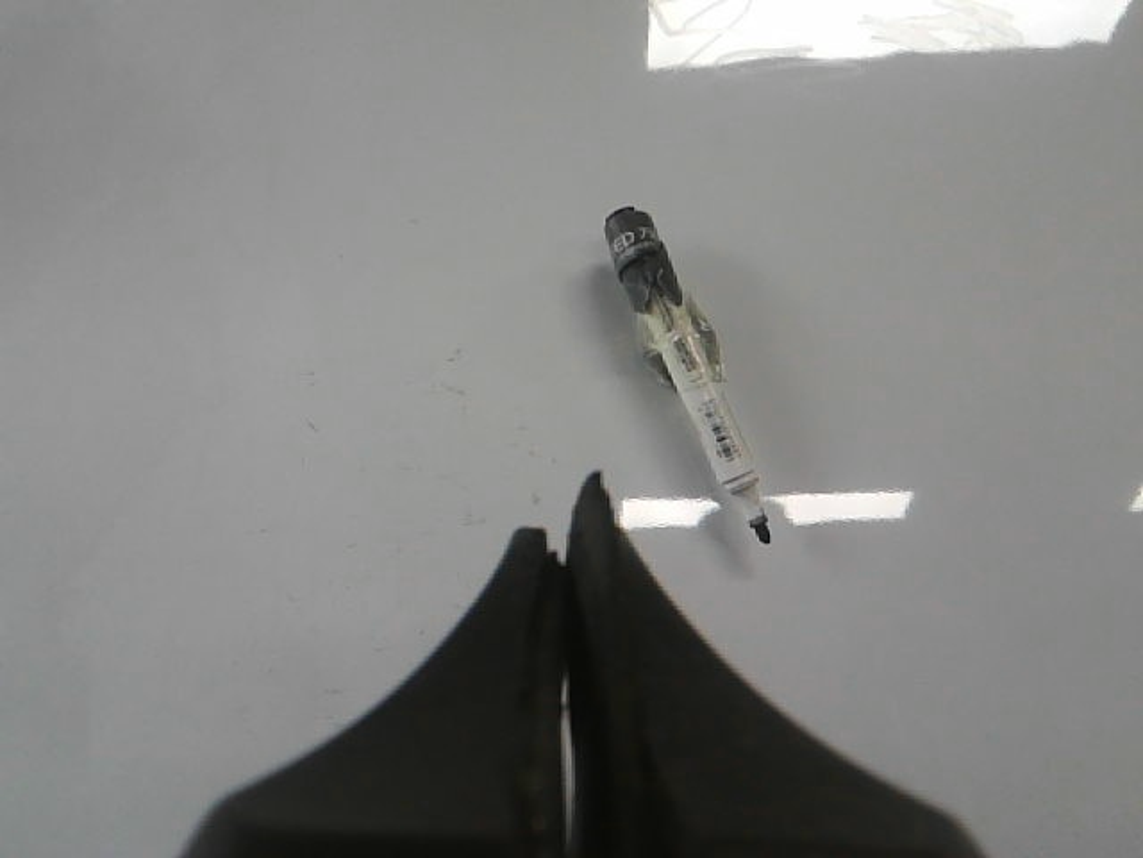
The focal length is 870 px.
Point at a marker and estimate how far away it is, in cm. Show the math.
Pixel: (688, 365)
Opposite edges: (608, 214), (760, 485)
Apparent span = √((760 - 608)² + (485 - 214)²) = 311 px
Physical span ≈ 11.9 cm
Depth = focal length · physical span / apparent span = 870 · 11.9 / 311 = 33.3 cm
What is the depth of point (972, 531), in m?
0.33
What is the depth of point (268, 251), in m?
0.36
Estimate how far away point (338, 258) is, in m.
0.36
